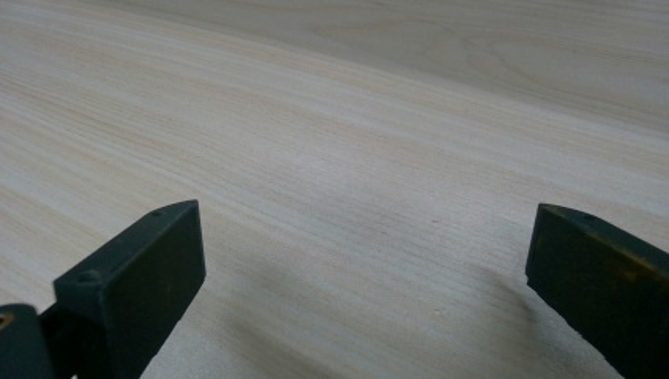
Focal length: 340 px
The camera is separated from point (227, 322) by 12.9 centimetres.
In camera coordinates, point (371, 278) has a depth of 13.4 centimetres.
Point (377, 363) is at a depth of 11.7 centimetres.
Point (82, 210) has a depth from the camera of 16.0 centimetres.
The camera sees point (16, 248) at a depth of 14.8 centimetres.
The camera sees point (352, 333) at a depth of 12.2 centimetres.
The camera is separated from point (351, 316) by 12.5 centimetres.
